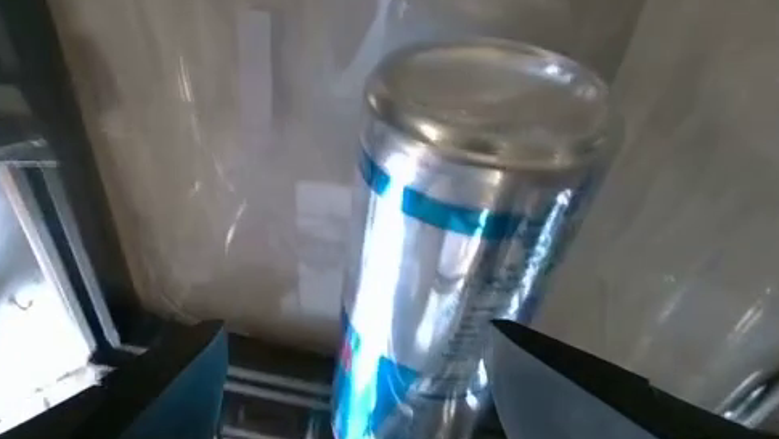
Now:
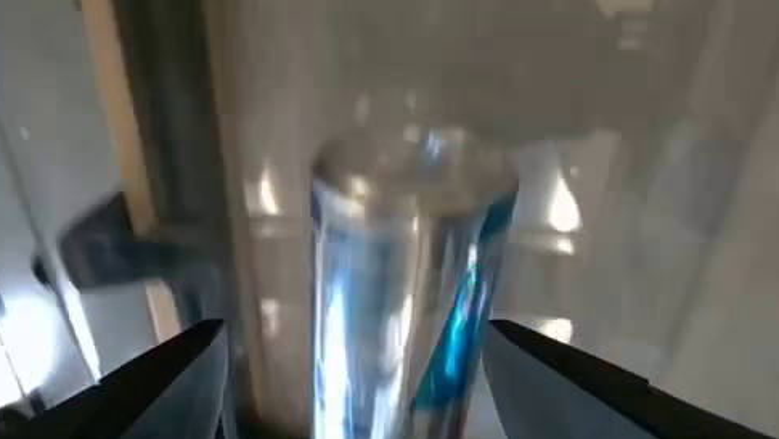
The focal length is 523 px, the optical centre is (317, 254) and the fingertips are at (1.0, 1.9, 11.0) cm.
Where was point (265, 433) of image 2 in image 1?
[140, 317]
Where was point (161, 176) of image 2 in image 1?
out of view
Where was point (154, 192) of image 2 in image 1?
out of view
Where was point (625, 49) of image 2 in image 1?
out of view
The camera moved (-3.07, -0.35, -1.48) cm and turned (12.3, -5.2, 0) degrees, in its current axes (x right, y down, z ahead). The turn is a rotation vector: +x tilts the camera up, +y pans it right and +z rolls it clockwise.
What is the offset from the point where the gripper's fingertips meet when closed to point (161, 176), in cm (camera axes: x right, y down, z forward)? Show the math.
In image 1: out of view, so can't triangulate
Depth by eye ≈ 18.1 cm
Right of the camera = (x - centre x) · depth / focal length = (161 - 317) · 18.1 / 523 = -5.4 cm
Down from the camera = (y - centre y) · depth / focal length = (176 - 254) · 18.1 / 523 = -2.7 cm
From the fingertips = (right, down, depth) - fingertips = (-5.4, -2.7, 18.1) - (1.0, 1.9, 11.0) = (-6.4, -4.6, 7.1) cm
If I closed now, would that point be between the fingertips? no
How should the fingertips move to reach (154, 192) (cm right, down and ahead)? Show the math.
In image 1: out of view, so can't triangulate
Depth by eye ≈ 18.3 cm
Right of the camera = (x - centre x) · depth / focal length = (154 - 317) · 18.3 / 523 = -5.7 cm
Down from the camera = (y - centre y) · depth / focal length = (192 - 254) · 18.3 / 523 = -2.2 cm
From the fingertips = (right, down, depth) - fingertips = (-5.7, -2.2, 18.3) - (1.0, 1.9, 11.0) = (-6.7, -4.1, 7.3) cm
If I closed now, would that point be between the fingertips? no
